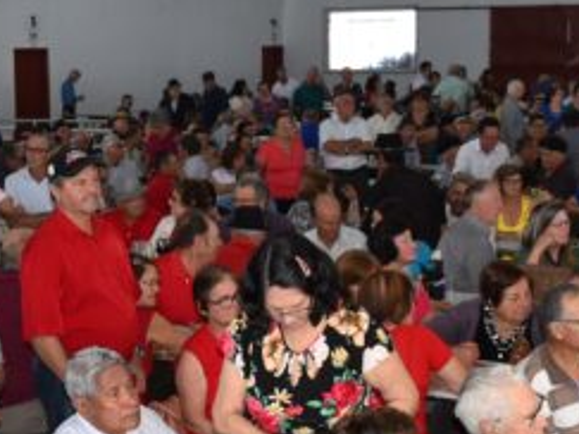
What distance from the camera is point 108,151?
41.0 feet

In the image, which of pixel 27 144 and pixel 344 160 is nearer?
pixel 27 144

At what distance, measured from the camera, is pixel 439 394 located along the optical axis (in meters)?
5.92

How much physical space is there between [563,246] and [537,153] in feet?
16.3

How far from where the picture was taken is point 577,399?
539 cm

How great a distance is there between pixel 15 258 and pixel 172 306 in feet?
7.59

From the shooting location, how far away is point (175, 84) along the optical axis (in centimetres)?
2288

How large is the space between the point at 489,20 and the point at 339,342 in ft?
77.0

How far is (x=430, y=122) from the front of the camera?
53.8ft

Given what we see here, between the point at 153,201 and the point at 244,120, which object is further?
the point at 244,120

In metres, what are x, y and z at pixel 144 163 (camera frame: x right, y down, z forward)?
(-1.23, -0.46, 13.30)

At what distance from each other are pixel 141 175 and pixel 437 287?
169 inches

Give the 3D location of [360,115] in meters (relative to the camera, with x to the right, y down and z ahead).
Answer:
(0.76, -1.10, 17.59)

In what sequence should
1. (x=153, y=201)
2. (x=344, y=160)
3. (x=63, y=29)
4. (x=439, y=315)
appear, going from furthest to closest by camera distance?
(x=63, y=29) > (x=344, y=160) > (x=153, y=201) > (x=439, y=315)

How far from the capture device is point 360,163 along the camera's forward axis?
14.4 metres

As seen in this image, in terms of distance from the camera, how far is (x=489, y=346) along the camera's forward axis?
6.48 metres

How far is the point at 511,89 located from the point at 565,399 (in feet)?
40.8

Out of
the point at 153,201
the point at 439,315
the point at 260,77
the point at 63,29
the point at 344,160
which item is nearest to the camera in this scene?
the point at 439,315

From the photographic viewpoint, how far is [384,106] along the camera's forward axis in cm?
1702

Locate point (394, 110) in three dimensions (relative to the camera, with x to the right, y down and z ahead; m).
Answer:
(1.16, -1.19, 18.19)

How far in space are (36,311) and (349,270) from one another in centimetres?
141

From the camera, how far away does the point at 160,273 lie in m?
6.70

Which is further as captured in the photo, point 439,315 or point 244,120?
point 244,120
